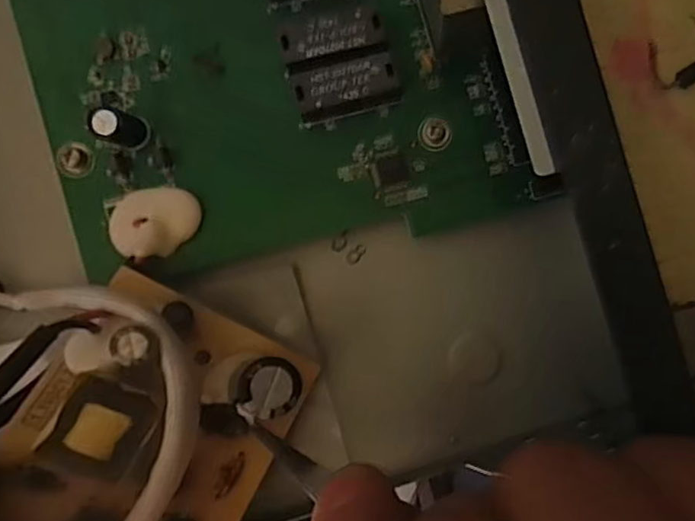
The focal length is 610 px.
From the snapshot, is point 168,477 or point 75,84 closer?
point 168,477

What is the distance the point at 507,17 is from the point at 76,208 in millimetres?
112

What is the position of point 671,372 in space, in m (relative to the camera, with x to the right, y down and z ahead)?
(0.066, 0.023, 0.114)

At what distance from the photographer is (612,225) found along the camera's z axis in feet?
0.379

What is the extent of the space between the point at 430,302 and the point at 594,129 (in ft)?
0.218

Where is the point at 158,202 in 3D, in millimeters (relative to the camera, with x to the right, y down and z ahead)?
(-43, -14, 159)

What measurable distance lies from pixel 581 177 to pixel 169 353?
91 mm

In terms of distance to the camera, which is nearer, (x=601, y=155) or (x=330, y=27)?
(x=601, y=155)

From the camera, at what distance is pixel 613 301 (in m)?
0.115

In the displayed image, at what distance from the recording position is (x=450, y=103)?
0.154 metres

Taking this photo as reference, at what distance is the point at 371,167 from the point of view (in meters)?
0.157

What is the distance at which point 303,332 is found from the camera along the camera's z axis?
0.542ft

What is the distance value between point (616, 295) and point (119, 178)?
0.120 m

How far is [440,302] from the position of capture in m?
0.163

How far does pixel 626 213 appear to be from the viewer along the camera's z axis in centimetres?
11.5

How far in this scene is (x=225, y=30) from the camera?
162mm

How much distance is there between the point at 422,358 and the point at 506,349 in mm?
23

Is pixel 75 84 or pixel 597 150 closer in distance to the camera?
pixel 597 150

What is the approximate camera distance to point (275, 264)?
0.166 m

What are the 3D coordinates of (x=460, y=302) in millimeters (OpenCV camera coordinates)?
(31, 12, 162)
